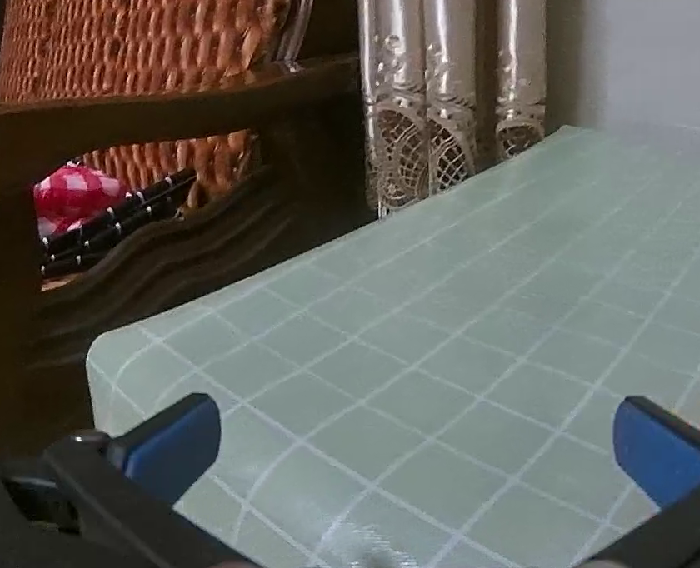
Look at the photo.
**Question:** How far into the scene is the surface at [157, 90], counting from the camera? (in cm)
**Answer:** around 89.2 cm

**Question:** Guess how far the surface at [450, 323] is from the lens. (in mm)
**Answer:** around 306 mm

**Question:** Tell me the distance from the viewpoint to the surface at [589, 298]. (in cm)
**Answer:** around 31.6 cm

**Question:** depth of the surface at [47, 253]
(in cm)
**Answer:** around 65.4 cm

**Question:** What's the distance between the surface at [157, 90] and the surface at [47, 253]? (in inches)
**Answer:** around 14.1 in

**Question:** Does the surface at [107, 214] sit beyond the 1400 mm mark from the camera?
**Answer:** no

